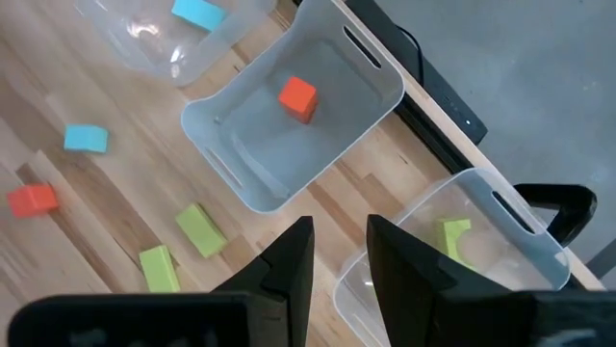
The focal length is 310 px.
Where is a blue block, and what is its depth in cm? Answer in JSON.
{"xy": [87, 136], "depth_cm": 37.2}
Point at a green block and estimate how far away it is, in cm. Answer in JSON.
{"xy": [195, 223], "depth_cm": 37.7}
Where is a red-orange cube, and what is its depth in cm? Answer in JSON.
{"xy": [33, 200], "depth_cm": 36.5}
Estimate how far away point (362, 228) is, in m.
0.38
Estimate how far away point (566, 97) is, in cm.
122.4
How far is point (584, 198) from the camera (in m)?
0.33
